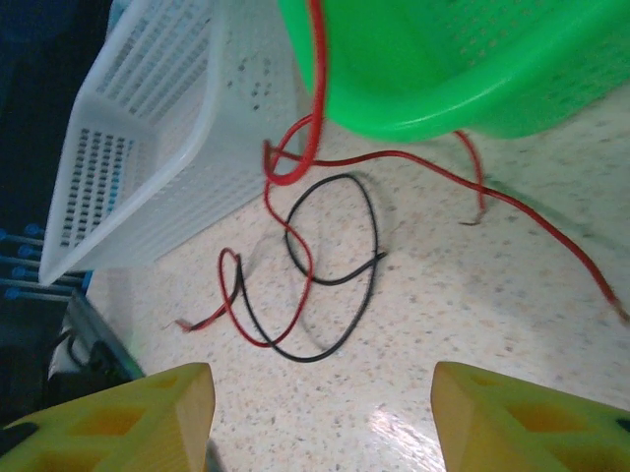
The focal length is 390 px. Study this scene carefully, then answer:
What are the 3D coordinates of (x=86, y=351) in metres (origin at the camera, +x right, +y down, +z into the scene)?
(-0.339, 0.164, 0.562)

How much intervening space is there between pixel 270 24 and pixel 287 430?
30.6 cm

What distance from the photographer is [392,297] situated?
0.222m

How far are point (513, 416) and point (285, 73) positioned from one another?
0.991ft

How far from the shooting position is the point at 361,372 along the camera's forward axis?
0.739 ft

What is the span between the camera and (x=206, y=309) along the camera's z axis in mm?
360

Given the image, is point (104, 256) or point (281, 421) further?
point (104, 256)

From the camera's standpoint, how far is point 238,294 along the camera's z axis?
0.329m

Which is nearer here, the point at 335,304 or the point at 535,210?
the point at 535,210

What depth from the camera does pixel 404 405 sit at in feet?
0.663

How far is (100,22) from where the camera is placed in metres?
0.637

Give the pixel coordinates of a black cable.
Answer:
(296, 266)

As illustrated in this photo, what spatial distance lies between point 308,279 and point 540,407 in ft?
0.666

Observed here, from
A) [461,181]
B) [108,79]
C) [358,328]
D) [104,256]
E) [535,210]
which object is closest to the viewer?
[535,210]

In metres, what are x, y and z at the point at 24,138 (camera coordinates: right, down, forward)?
(-0.460, -0.160, 0.600)

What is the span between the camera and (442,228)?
0.209 m

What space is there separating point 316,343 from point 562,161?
17.3cm

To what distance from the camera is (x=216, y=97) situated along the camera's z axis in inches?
7.99
